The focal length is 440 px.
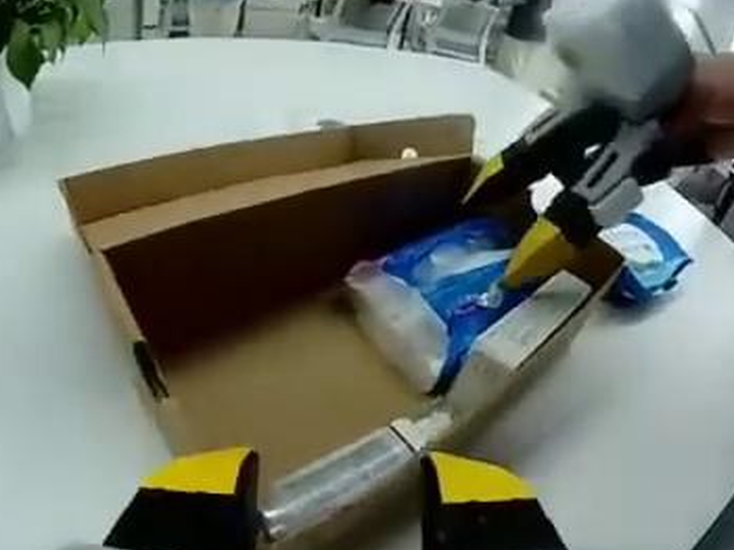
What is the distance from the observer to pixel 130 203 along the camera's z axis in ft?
1.031

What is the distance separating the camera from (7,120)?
0.389m

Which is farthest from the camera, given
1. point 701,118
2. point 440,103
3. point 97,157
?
point 440,103

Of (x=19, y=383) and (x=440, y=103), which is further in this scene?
(x=440, y=103)

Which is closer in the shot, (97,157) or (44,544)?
(44,544)

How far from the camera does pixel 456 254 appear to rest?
0.967ft

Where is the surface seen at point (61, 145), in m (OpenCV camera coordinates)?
(-0.360, -0.150, 0.414)

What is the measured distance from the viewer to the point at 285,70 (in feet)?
2.459

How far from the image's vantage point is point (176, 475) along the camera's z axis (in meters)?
0.081

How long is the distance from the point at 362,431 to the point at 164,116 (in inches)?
19.08

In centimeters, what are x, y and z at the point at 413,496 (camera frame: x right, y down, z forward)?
(2.6, 11.9, 21.5)

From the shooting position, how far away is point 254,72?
71.5 cm

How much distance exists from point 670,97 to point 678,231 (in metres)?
0.509

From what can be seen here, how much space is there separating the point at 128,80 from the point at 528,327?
0.703 meters

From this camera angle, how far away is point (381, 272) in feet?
0.946

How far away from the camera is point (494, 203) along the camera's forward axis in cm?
33.2

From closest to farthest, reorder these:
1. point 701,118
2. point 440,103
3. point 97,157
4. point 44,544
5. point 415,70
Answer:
point 44,544 → point 701,118 → point 97,157 → point 440,103 → point 415,70

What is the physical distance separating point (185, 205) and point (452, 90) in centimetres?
70.0

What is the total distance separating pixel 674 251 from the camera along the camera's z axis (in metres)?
0.420

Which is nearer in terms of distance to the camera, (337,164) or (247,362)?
(247,362)

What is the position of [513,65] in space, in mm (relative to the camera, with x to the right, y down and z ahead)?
(1144, -1575, 2972)

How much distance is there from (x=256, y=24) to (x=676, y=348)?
2953 mm

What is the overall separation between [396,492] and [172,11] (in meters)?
3.047
